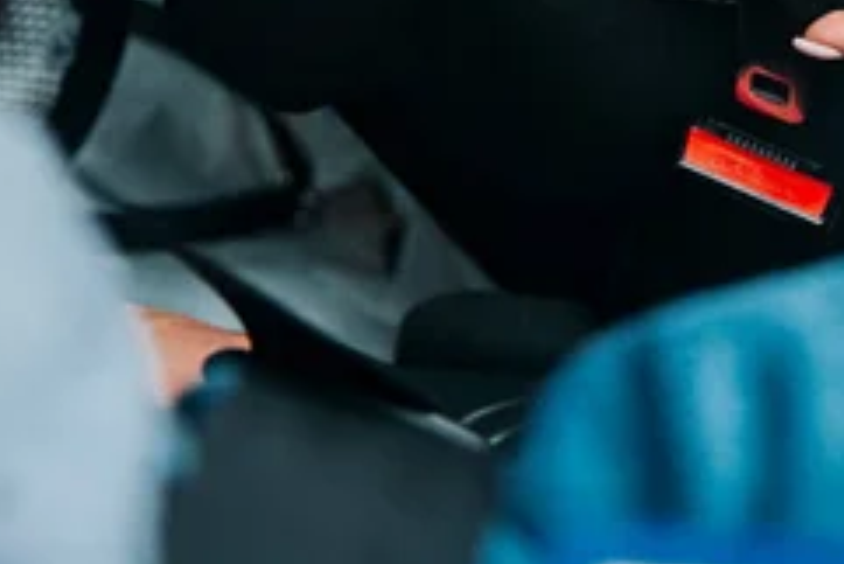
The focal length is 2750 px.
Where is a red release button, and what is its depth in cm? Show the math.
Position in the image: (758, 176)
Edges: (688, 145), (828, 208)
Size in pixels = √((828 - 688)² + (208 - 145)²) = 154 px
True size ≈ 3.6 cm
Distance = focal length × true size / size in pixels = 2750 × 3.6 / 154 = 64.3 cm
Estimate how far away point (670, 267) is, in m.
0.689
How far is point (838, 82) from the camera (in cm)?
63.0
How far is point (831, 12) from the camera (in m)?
0.602
